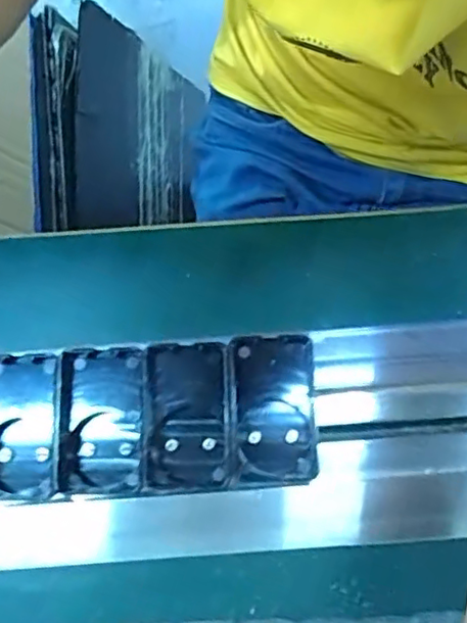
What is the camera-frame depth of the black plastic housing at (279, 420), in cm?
32.4
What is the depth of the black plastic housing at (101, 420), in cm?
31.8
